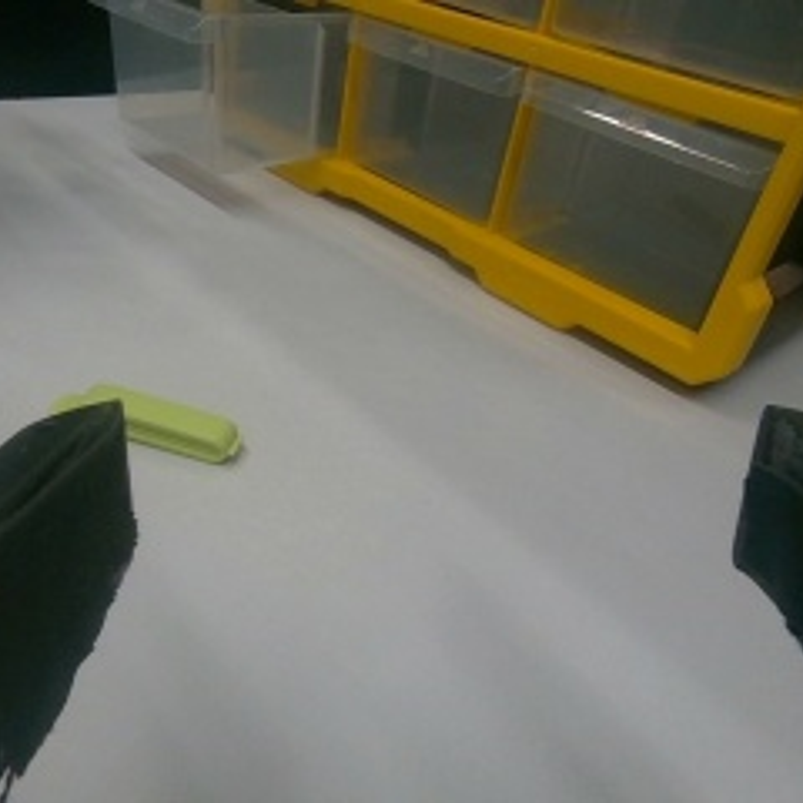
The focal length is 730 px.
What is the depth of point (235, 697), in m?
0.17
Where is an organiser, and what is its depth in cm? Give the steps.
Location: (436, 102)
Endpoints: (401, 182), (444, 45)
Apparent size = √((444 - 401)² + (182 - 45)²) = 144 px
Real size ≈ 7.7 cm
Distance from the camera = focal length × real size / apparent size = 730 × 7.7 / 144 = 39.0 cm
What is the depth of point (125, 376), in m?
0.28
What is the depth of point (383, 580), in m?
0.21
